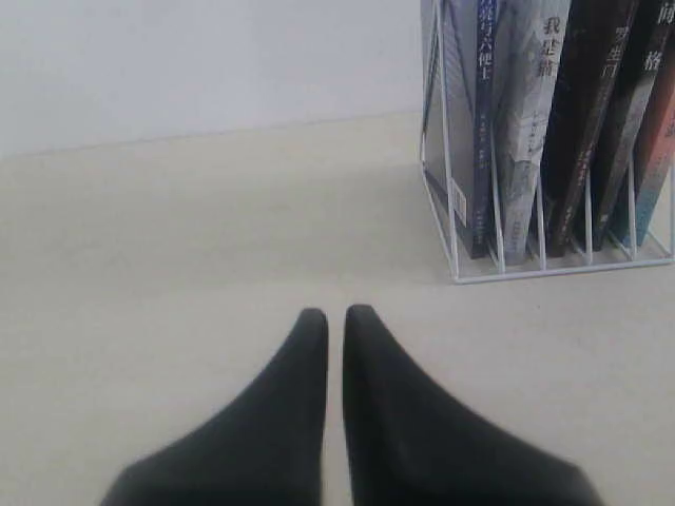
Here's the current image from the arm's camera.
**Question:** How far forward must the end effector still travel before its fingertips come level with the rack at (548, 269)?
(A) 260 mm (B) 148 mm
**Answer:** (A) 260 mm

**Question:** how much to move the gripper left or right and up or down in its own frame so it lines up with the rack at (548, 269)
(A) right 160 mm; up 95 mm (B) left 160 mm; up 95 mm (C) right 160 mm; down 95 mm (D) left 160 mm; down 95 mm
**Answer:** (C) right 160 mm; down 95 mm

